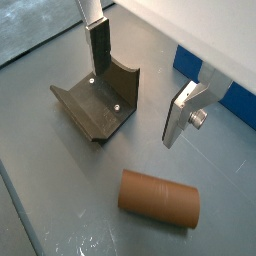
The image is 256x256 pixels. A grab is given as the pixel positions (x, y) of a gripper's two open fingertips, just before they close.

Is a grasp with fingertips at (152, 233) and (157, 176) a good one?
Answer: Yes

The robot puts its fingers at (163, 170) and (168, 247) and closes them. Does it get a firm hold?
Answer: Yes

